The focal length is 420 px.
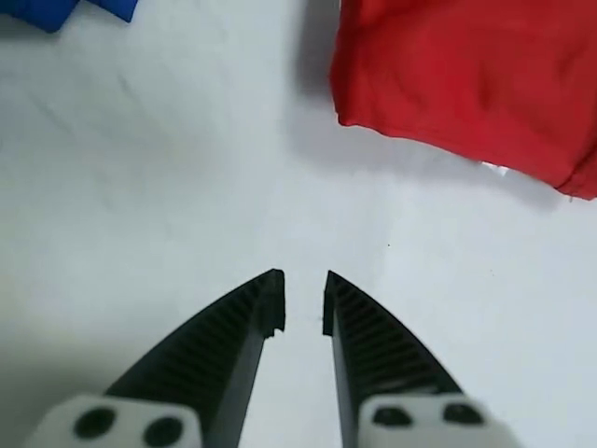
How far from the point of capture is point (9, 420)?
20.5 centimetres

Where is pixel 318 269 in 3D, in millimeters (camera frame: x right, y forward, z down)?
(5, 210, 23)

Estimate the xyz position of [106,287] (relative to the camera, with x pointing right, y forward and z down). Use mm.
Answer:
(-96, 202, 30)

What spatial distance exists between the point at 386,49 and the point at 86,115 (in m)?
0.13

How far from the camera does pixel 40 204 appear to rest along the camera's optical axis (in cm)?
19.4

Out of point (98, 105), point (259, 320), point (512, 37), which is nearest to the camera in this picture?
point (259, 320)

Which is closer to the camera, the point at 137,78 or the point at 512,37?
the point at 512,37

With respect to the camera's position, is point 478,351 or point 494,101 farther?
point 478,351

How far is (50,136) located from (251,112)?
0.297 ft

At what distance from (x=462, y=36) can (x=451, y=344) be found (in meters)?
0.15

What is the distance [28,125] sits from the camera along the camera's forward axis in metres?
0.19

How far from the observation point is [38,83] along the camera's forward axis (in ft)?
0.61

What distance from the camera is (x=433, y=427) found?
0.07 m

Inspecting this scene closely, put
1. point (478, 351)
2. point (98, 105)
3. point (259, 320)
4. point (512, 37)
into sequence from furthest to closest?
point (478, 351) → point (98, 105) → point (512, 37) → point (259, 320)

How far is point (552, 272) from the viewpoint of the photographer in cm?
22.2

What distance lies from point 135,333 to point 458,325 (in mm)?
164

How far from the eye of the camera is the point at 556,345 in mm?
228

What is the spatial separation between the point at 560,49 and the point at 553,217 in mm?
89

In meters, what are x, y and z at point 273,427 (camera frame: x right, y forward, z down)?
(-0.018, 0.219, 0.106)

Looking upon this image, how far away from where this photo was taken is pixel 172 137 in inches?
7.68

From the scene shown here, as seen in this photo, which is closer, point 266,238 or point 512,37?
point 512,37

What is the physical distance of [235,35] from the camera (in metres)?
0.19

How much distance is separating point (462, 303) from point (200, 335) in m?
0.16
